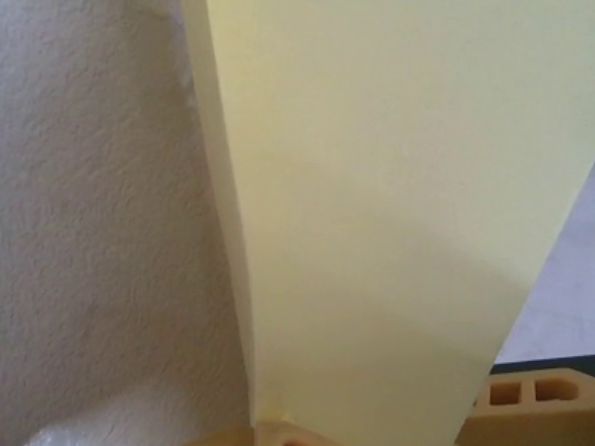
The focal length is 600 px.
[request] What is the distance between the camera and the spot at (98, 317)?
[reply] 9.8 cm
[request] Please compute the straight-line distance between the spot at (235, 248) and the spot at (54, 58).
[reply] 4.9 cm
[request] Would you say the spot at (247, 174) sits under 20 cm away from the camera?
[reply] yes
[request] Compute the depth of the spot at (267, 399) in camera coordinates.
[reply] 11.1 cm
